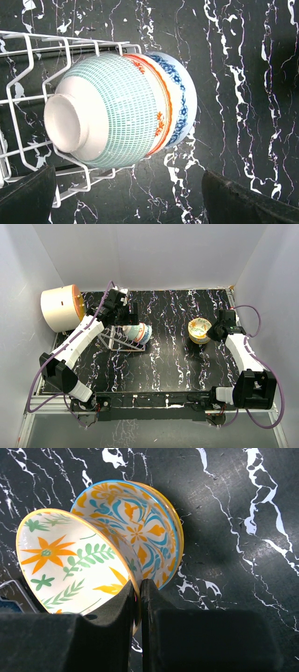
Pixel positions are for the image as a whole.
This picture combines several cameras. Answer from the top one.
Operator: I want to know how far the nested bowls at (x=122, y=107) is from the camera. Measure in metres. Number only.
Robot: 0.194
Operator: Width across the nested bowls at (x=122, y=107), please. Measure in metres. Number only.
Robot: 0.100
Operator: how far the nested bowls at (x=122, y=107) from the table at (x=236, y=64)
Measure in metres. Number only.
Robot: 0.268
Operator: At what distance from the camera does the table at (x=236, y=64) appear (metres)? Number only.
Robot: 0.379
